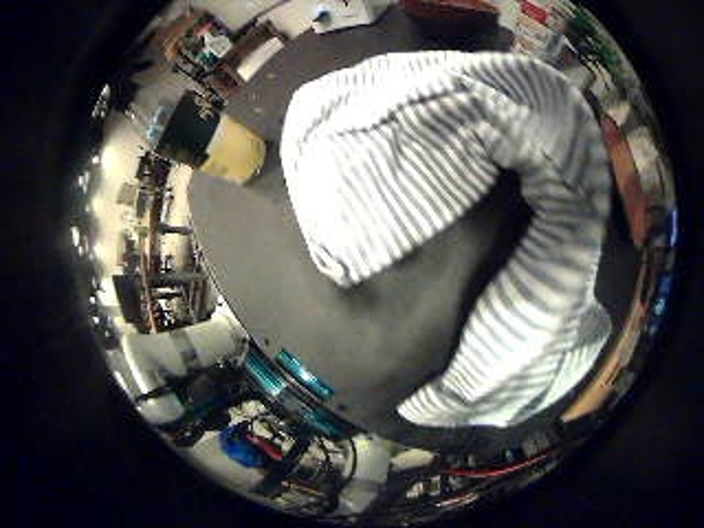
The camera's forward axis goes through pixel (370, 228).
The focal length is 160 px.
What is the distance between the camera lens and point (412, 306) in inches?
5.77

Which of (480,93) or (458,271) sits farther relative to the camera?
(458,271)

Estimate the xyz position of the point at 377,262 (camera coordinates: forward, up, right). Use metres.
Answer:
(0.152, -0.037, 0.003)

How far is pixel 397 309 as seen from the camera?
0.149 meters

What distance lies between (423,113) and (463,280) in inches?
6.20

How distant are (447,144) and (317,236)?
160mm

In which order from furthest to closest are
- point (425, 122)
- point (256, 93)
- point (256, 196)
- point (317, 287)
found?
1. point (256, 93)
2. point (256, 196)
3. point (317, 287)
4. point (425, 122)

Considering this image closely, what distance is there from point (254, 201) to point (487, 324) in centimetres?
29.6

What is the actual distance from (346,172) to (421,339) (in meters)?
0.183

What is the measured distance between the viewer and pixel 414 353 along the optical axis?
13.9 cm

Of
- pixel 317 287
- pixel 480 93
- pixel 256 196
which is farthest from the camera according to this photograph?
pixel 256 196

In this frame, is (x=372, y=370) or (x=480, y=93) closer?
(x=480, y=93)

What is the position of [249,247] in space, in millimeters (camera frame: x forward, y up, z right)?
(198, -34, -176)

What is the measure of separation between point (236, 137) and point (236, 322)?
377 mm

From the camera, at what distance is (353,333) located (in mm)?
155

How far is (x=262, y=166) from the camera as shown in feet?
0.694

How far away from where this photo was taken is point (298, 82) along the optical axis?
0.746 ft

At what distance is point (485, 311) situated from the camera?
0.090 meters

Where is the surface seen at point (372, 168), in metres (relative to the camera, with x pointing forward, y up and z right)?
(0.152, 0.053, -0.001)

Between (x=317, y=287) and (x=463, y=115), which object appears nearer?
(x=463, y=115)

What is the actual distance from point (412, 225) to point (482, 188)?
7.9 centimetres

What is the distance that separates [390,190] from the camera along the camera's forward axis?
15.1 centimetres

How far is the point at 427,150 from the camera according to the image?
154 millimetres
